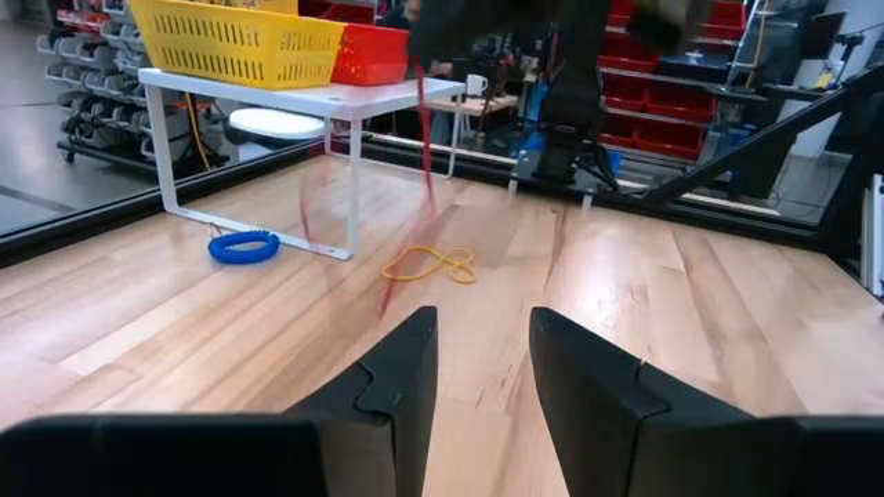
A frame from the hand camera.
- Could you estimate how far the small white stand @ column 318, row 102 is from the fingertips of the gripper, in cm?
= 29.9
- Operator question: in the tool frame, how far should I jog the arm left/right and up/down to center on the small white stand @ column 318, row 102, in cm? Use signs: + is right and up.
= -11.1, 4.6
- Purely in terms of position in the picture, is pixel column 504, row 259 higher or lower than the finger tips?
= higher
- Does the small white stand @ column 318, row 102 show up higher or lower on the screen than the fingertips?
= higher
